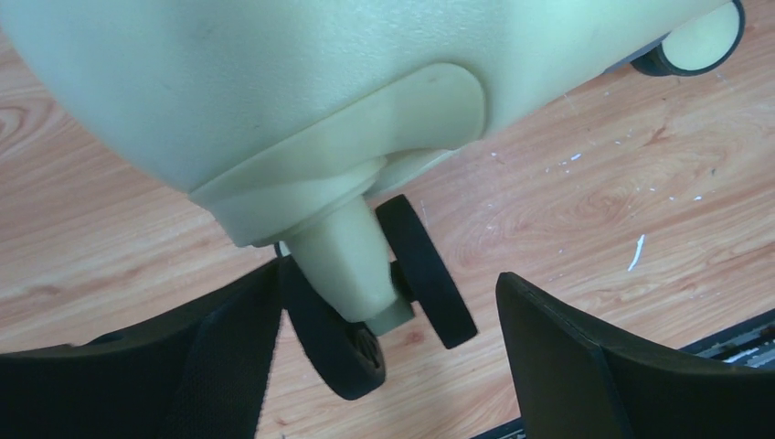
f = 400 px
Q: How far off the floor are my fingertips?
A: Approximately 157 millimeters
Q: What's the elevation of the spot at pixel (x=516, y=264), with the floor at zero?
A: Approximately 0 millimeters
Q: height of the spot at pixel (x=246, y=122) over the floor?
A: Approximately 204 millimeters
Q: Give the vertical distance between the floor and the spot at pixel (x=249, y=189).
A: Approximately 198 millimeters
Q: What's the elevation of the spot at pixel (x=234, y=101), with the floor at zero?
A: Approximately 205 millimeters
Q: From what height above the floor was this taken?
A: Approximately 298 millimeters
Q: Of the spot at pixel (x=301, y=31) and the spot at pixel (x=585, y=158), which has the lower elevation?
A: The spot at pixel (x=585, y=158)
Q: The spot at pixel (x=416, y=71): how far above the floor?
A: Approximately 206 millimeters
